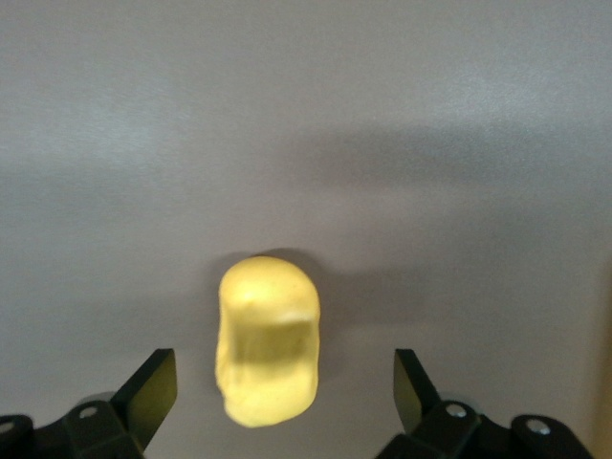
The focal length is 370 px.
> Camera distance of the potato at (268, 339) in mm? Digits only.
182
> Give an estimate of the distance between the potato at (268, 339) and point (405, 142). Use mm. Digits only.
126
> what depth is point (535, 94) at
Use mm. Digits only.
195
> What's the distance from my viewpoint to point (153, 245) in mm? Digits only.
209
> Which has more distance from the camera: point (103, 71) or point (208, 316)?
point (208, 316)
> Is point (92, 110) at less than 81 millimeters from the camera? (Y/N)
N
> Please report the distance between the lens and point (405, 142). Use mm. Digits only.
200
